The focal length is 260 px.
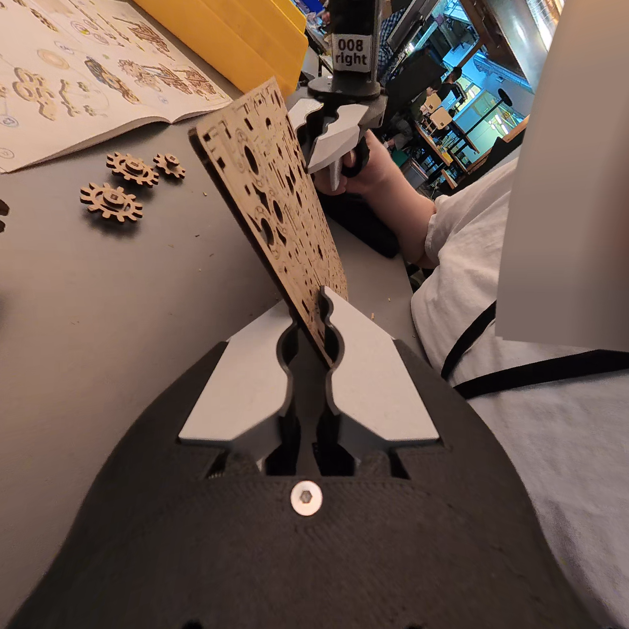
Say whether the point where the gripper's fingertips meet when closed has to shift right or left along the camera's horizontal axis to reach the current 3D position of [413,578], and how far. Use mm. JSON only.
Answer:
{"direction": "right", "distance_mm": 16}

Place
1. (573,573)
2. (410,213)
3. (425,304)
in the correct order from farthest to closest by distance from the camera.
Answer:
(410,213), (425,304), (573,573)

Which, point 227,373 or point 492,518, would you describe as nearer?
point 492,518

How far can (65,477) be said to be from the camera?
9.6 cm

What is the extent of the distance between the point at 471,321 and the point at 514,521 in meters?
0.267

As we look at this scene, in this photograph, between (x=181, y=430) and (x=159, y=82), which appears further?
(x=159, y=82)

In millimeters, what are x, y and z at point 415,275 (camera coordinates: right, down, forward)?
(208, -81, 544)

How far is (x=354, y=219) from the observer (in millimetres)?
368

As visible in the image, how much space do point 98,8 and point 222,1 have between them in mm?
133

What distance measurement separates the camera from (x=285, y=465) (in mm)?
149

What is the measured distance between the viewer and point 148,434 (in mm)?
66

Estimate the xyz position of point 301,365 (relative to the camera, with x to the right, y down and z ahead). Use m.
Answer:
(-0.009, 0.038, 0.194)

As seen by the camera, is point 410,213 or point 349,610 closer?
point 349,610

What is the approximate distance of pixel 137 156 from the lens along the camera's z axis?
19.6 cm

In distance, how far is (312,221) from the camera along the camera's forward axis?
0.178 meters

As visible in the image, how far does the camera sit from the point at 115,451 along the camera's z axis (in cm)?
6.2

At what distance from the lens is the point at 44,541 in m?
0.087

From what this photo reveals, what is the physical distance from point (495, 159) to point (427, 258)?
1.695 feet

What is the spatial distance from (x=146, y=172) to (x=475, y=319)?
12.41 inches

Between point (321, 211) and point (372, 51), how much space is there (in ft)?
0.578

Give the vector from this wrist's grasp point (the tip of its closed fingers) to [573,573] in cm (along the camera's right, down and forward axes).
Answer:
(16.5, 17.9, 1.5)

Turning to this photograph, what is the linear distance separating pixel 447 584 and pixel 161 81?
0.384 meters

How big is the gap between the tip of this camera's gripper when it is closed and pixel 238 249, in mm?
95

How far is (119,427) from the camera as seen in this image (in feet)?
0.370

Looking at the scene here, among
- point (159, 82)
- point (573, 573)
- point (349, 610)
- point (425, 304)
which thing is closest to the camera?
point (349, 610)

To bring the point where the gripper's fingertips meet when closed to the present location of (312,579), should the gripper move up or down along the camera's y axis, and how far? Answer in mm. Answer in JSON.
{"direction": "down", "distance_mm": 55}

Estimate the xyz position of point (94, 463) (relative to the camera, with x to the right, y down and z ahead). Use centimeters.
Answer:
(-8.6, 5.8, 10.3)
